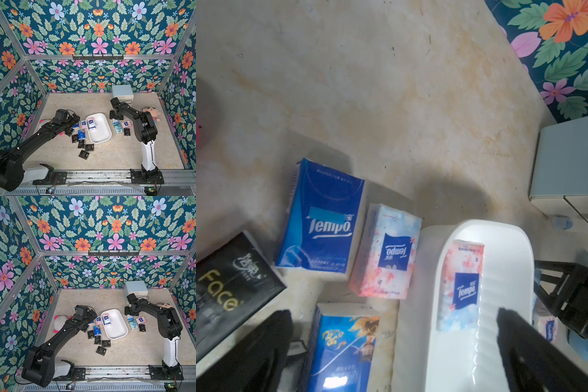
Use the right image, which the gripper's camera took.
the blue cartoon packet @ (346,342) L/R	left
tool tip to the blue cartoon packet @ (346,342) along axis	1.6 inches
